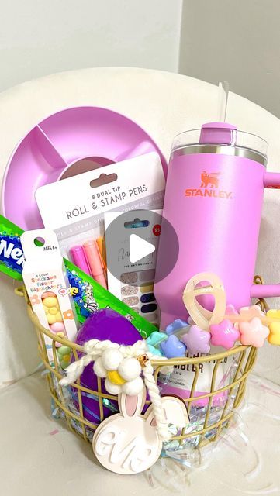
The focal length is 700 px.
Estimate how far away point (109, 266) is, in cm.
76.5
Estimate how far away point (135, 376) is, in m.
0.59
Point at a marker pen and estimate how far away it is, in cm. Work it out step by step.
Pixel: (95, 262)
Edges: (88, 241), (103, 287)
Size in the image = sqrt((103 - 88)^2 + (287 - 241)^2) = 48 px
True size ≈ 5.2 cm
Distance from the camera = focal length * true size / size in the image = 700 * 5.2 / 48 = 75.8 cm
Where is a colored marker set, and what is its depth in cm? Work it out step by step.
Pixel: (93, 229)
Edges: (96, 169), (149, 321)
Size in the image = sqrt((149 - 96)^2 + (321 - 169)^2) = 161 px
True size ≈ 17.6 cm
Distance from the camera = focal length * true size / size in the image = 700 * 17.6 / 161 = 76.5 cm
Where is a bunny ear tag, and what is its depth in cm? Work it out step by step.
Pixel: (133, 434)
Edges: (101, 463), (176, 397)
Size in the image = sqrt((176 - 101)^2 + (463 - 397)^2) = 100 px
True size ≈ 9.1 cm
Distance from the camera = focal length * true size / size in the image = 700 * 9.1 / 100 = 63.7 cm
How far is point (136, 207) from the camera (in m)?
0.78
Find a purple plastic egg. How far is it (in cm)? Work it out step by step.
Pixel: (101, 332)
Edges: (89, 421), (111, 309)
Size in the image = sqrt((111 - 89)^2 + (421 - 309)^2) = 114 px
True size ≈ 10.8 cm
Distance from the camera = focal length * true size / size in the image = 700 * 10.8 / 114 = 66.3 cm
